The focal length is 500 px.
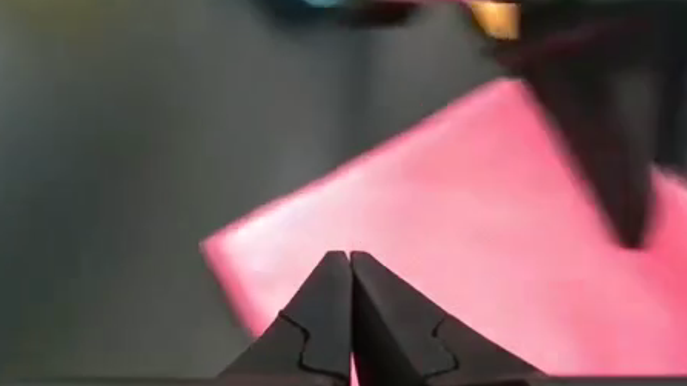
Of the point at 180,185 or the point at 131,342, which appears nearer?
the point at 131,342

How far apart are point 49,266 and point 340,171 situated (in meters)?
0.129

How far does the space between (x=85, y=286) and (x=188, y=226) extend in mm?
46

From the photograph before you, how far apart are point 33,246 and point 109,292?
0.042 metres

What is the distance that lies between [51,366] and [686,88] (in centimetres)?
22.2

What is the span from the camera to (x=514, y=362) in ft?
0.209

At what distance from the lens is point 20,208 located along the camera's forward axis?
20.5 centimetres

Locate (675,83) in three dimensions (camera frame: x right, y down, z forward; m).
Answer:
(0.096, -0.032, 0.151)

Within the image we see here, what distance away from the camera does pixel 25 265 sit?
190 millimetres

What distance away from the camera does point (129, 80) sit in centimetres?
25.7

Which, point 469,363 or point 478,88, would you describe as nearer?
point 469,363

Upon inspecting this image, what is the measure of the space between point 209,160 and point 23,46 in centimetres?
14.1

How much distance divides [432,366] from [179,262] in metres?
0.156

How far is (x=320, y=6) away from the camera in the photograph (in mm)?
310

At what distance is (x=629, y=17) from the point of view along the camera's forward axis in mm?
135

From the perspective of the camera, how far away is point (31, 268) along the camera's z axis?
18.9cm

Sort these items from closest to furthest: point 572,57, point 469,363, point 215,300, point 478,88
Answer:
point 469,363
point 572,57
point 215,300
point 478,88

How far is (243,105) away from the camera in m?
0.253

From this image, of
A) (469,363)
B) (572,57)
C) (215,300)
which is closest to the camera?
(469,363)

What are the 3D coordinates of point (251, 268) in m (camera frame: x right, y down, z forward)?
(-0.037, 0.030, 0.198)

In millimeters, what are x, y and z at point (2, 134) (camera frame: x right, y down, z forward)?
(-166, -28, 228)

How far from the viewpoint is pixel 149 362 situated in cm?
17.2
